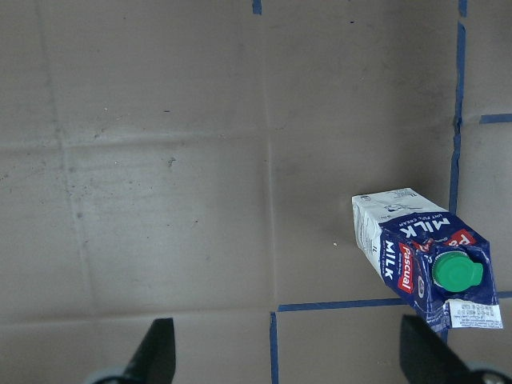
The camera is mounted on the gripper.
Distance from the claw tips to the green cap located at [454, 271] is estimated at 192 mm.
